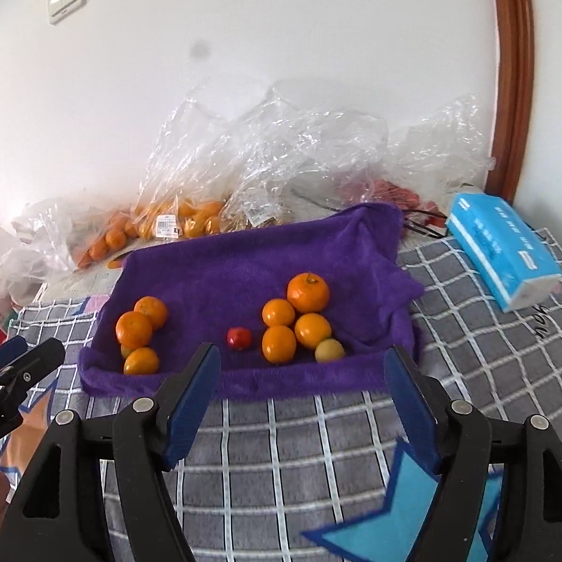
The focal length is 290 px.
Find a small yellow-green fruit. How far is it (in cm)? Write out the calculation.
Location: (330, 351)
Edge pixels: (314, 353), (342, 347)
Apparent span = sqrt((342 - 314)^2 + (353 - 347)^2) = 29 px
Physical span: about 2.5 cm
Depth = focal length * physical span / apparent span = 290 * 2.5 / 29 = 25.0 cm
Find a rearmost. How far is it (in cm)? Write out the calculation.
Location: (308, 292)
Edge pixels: (286, 295), (329, 291)
Apparent span = sqrt((329 - 286)^2 + (295 - 291)^2) = 43 px
Physical span: about 4.4 cm
Depth = focal length * physical span / apparent span = 290 * 4.4 / 43 = 29.7 cm
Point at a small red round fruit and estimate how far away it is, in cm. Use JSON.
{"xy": [239, 338], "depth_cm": 26.9}
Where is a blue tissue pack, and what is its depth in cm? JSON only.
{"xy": [502, 250], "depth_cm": 25.8}
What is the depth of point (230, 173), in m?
0.415
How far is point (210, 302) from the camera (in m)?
0.328
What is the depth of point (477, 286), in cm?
28.5
